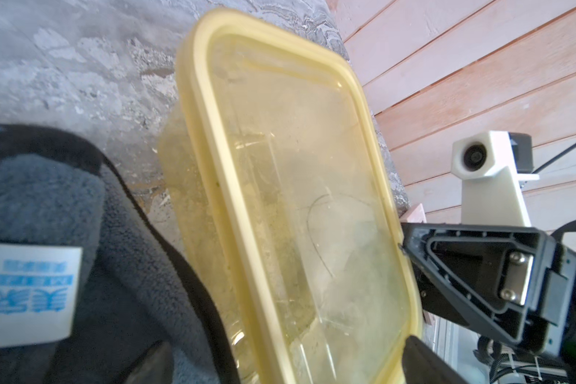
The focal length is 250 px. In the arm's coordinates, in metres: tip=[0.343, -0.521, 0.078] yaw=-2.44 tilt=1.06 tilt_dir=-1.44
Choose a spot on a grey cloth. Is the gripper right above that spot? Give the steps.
Grey cloth: at (39, 201)
Spot straight below the gripper: (214, 336)
Offset right in the picture ~ -0.080 m
Offset up in the picture ~ 0.040 m
Picture right, in the arm's axes = (cos(yaw), sin(yaw)) = (cos(-2.44), sin(-2.44)) = (-0.764, -0.645)
Picture up, in the arm's axes = (-sin(yaw), cos(yaw)) = (0.645, -0.764)
Move = offset right * picture right + offset up * picture up = -0.080 * (-0.764, -0.645) + 0.040 * (0.645, -0.764) = (0.087, 0.021) m
Goal = tip + move = (0.343, -0.521) + (0.087, 0.021) = (0.430, -0.500) m
Distance to move = sqrt(0.087**2 + 0.021**2) = 0.089 m
Lined up (within 0.02 m)? 0.089 >= 0.02, so no
